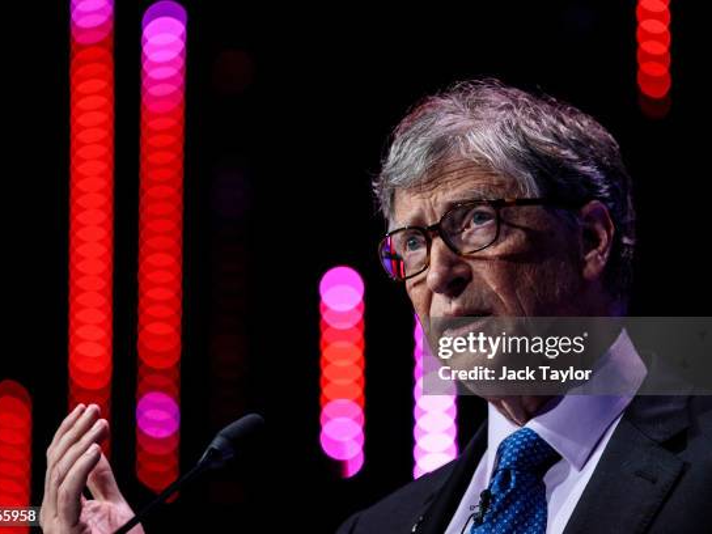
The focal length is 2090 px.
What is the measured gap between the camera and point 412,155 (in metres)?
3.93

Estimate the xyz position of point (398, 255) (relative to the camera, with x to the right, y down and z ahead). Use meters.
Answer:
(0.08, -0.02, 4.00)

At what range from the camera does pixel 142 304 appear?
6.80 meters

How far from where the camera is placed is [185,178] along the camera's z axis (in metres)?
6.85

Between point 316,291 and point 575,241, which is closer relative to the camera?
point 575,241

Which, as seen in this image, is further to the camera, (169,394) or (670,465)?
(169,394)

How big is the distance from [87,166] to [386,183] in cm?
279

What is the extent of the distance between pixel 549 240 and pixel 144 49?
329cm

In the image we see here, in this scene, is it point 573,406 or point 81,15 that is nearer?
point 573,406

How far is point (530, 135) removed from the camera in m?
3.82

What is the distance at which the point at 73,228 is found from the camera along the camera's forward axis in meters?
6.61

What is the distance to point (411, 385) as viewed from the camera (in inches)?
266

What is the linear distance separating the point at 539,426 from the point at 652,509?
524 millimetres

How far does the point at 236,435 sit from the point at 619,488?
2.24ft

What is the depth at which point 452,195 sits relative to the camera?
3793 mm

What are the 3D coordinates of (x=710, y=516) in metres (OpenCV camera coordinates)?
(0.53, 0.37, 3.12)

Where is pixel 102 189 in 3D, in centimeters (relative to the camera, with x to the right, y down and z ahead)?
(-82, -25, 679)

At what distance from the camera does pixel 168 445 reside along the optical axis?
262 inches

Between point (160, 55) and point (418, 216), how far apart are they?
118 inches

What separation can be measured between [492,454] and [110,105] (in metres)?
3.07

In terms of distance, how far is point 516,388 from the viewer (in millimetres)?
3749
